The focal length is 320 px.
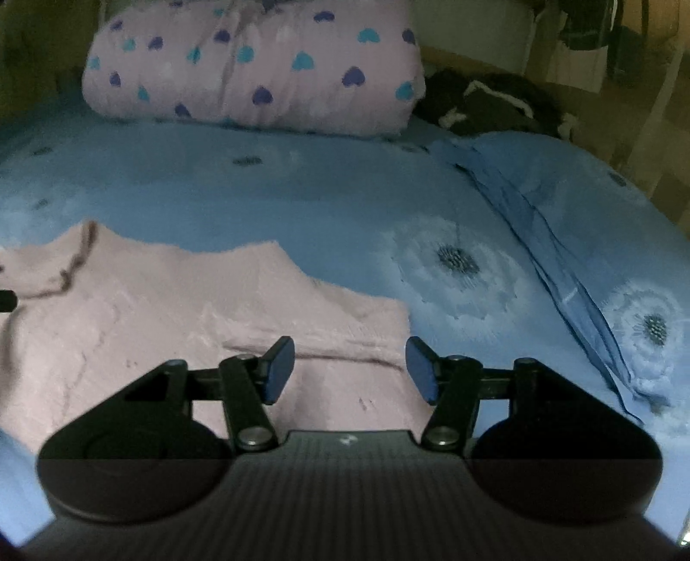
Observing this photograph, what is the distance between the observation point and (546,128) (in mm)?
789

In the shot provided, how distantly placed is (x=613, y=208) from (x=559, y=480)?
1.616 ft

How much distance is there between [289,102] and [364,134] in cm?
17.2

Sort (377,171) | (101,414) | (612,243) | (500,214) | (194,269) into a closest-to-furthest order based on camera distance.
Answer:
(101,414)
(194,269)
(612,243)
(500,214)
(377,171)

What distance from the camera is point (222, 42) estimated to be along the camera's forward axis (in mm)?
504

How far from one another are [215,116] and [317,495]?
708mm

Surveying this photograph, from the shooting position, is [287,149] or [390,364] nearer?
[390,364]

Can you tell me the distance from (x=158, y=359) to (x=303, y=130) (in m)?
0.57

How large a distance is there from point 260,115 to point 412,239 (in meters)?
0.43

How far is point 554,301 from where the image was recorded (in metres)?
0.30

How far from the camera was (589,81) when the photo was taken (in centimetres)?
64.5

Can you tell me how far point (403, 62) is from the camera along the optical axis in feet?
1.70

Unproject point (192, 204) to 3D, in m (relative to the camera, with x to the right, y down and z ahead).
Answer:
(-0.193, -0.078, 0.357)

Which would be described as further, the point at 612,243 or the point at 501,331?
the point at 612,243

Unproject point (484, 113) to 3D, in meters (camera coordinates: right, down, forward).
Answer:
(0.399, -0.462, 0.820)

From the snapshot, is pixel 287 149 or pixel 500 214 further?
pixel 287 149

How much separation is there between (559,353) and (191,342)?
12.32 inches

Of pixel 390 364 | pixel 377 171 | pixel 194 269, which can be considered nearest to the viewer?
pixel 390 364

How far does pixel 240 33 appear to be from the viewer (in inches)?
19.81

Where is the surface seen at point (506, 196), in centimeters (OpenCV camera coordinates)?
(25.5, -11.7, 47.4)

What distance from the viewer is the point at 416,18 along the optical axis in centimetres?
90.7

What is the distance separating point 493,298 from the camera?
297 millimetres

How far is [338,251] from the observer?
1.059 ft
